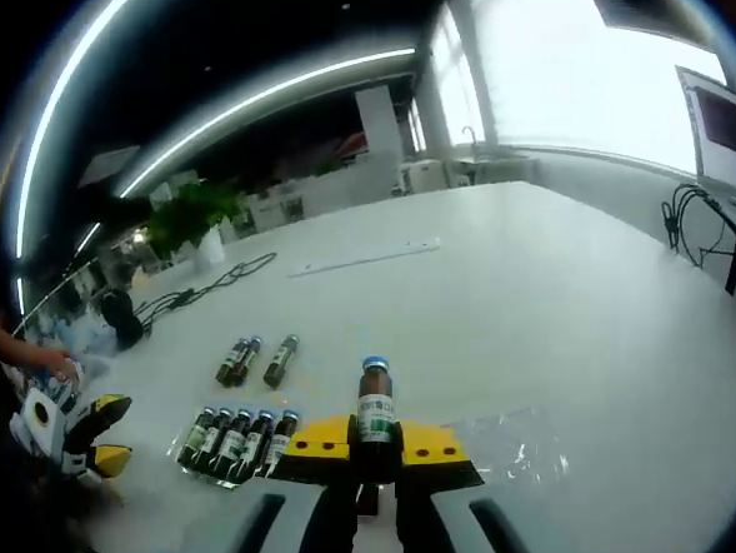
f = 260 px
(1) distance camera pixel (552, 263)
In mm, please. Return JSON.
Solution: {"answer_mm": 311}
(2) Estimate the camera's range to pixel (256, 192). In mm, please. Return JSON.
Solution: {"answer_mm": 4819}
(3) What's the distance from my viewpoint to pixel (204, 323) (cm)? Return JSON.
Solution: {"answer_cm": 41.9}
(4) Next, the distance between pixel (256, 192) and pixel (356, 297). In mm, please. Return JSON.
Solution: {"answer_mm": 5281}
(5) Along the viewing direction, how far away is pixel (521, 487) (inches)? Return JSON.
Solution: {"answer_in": 3.9}
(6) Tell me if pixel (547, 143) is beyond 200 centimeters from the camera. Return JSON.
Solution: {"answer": false}
